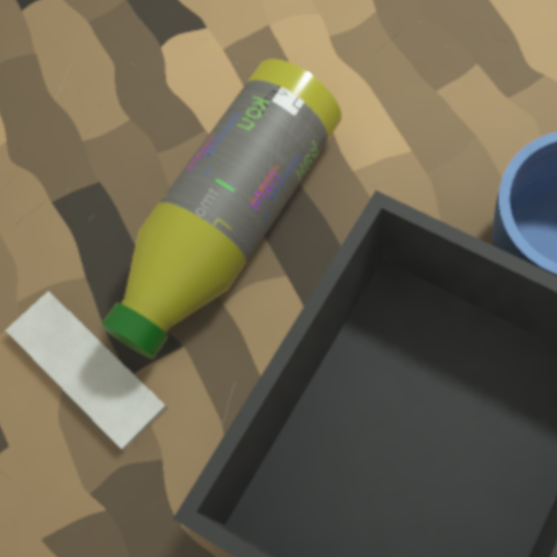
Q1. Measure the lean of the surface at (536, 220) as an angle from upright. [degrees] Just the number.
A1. 90

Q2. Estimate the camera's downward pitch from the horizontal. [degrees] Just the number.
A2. 67

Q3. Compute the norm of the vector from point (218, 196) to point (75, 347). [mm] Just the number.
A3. 110

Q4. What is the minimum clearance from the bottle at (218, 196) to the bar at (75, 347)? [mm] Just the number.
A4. 10

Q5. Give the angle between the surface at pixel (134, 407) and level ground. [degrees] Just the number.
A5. 0

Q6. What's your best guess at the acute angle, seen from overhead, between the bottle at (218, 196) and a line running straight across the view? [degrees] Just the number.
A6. 58

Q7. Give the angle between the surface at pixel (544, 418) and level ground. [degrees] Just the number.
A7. 0

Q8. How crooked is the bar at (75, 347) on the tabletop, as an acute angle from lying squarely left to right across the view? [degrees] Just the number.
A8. 44

